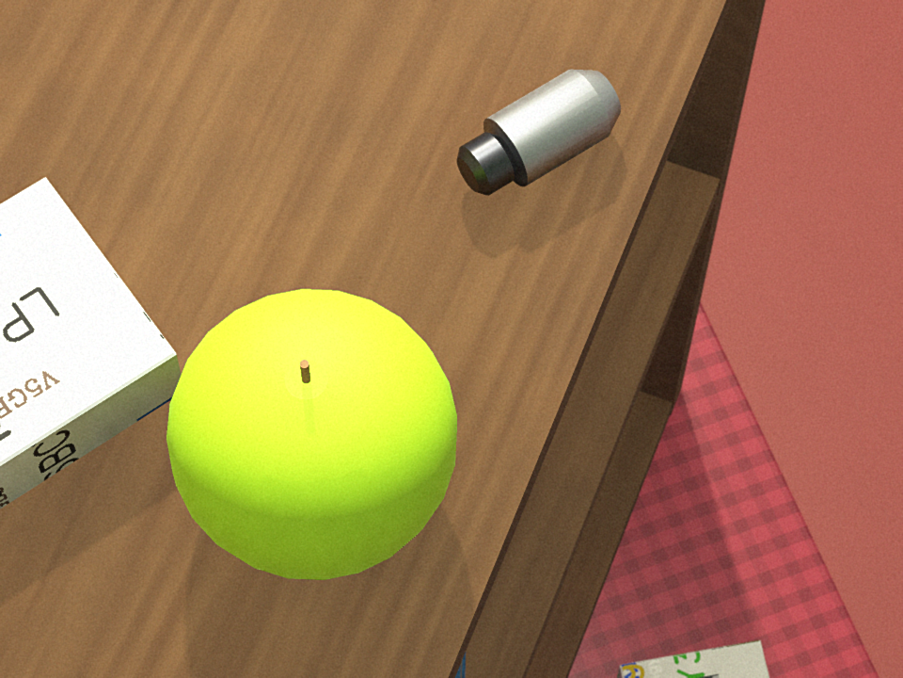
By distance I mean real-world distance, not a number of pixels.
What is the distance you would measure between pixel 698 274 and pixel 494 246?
14.64 inches

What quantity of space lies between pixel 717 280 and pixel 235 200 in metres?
1.300

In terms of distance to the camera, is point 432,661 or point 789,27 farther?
point 789,27

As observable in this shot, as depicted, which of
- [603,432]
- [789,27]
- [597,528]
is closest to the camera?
[603,432]

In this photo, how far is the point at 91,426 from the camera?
71.1 centimetres

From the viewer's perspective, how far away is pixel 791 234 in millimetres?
2048

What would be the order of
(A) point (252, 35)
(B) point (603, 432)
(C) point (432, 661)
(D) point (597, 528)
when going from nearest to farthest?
(C) point (432, 661) → (A) point (252, 35) → (B) point (603, 432) → (D) point (597, 528)

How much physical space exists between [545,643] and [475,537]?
485 millimetres

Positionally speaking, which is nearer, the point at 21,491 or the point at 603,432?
the point at 21,491

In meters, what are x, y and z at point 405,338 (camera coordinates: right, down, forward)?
(-0.012, 0.000, 0.673)

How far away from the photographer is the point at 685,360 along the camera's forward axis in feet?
3.987

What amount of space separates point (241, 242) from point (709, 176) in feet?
1.080

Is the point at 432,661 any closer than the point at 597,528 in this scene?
Yes

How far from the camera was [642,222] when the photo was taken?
40.26 inches

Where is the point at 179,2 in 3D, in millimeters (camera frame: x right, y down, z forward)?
(-88, -108, 791)

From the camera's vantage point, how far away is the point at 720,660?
1122mm

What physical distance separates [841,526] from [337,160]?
1.237 meters

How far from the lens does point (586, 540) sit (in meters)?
1.212

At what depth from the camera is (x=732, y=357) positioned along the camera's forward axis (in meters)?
2.000

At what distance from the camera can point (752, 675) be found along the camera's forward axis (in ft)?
3.672

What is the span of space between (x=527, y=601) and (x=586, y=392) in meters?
0.092

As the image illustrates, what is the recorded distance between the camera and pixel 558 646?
3.900 ft

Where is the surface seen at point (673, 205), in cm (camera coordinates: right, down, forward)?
(9.3, -5.6, 102.6)
